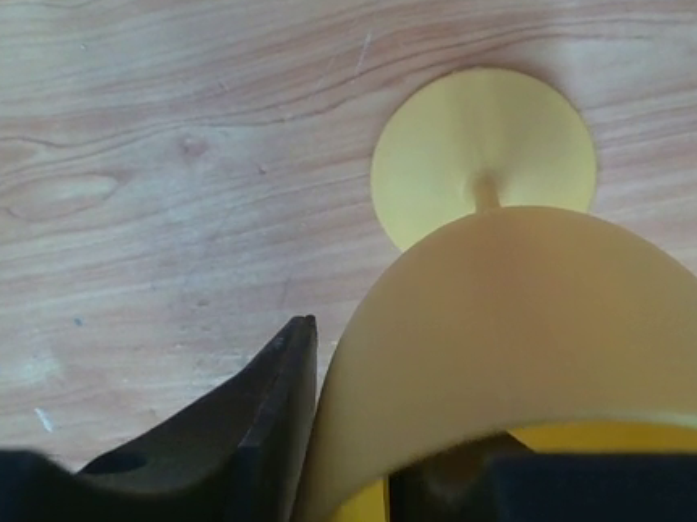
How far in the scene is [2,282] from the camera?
265 mm

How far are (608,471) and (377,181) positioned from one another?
204mm

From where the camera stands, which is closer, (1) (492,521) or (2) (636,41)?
(1) (492,521)

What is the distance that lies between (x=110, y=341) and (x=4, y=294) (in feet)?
0.142

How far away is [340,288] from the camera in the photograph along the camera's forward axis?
25.3 centimetres

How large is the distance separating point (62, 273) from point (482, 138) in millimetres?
161

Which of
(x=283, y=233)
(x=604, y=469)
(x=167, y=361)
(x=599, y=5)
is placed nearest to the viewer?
(x=604, y=469)

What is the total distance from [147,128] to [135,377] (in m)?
0.102

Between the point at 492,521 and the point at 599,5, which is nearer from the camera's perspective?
the point at 492,521

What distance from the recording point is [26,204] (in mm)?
251

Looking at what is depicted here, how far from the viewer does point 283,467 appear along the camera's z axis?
0.324ft

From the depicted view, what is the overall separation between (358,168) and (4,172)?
125 millimetres

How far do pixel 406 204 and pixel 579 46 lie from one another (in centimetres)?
7.5

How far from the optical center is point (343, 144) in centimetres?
23.1

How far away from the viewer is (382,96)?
22.3 cm

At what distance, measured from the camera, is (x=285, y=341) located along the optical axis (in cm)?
12.6

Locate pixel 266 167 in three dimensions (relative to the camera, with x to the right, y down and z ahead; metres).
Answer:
(-0.028, -0.032, 0.237)

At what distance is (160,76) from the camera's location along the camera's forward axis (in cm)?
22.7

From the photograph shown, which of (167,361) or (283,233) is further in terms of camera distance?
(167,361)

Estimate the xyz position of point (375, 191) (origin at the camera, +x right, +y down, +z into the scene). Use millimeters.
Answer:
(10, -24, 236)

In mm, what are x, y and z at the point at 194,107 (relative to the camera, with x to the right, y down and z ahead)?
(-51, -51, 230)

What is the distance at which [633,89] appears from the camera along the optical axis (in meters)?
0.215

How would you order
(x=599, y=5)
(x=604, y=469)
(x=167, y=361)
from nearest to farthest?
1. (x=604, y=469)
2. (x=599, y=5)
3. (x=167, y=361)
